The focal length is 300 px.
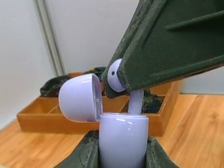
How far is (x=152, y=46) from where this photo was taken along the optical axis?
0.460 feet

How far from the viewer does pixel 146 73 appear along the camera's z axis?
136mm

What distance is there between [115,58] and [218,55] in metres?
0.05

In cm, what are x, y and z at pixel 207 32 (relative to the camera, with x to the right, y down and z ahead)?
(4.9, -2.6, 15.3)

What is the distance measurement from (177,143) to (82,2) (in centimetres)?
51.4

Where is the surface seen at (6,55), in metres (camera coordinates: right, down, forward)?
(-0.283, -0.075, 0.826)

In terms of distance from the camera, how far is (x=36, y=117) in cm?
69.3

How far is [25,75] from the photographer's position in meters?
0.89

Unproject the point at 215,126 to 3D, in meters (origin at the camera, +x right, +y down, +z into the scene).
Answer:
(0.206, 0.085, 0.589)

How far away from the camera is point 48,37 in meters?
0.96

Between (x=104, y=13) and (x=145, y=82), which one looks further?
(x=104, y=13)

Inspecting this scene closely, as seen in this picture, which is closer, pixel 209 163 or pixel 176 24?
pixel 176 24

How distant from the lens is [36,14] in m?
0.93

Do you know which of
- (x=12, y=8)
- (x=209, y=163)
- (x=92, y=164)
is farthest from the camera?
(x=12, y=8)

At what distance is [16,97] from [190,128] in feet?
1.64

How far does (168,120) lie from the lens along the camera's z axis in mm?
636

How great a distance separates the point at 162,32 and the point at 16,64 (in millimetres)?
774

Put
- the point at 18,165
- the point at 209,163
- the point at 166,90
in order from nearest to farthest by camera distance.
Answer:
the point at 209,163 < the point at 18,165 < the point at 166,90

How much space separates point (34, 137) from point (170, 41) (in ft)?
1.98

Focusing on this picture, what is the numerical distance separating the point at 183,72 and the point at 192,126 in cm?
49.3

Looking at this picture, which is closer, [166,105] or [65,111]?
[65,111]

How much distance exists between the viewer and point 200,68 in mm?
145

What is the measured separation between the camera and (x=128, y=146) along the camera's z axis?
11.5 cm
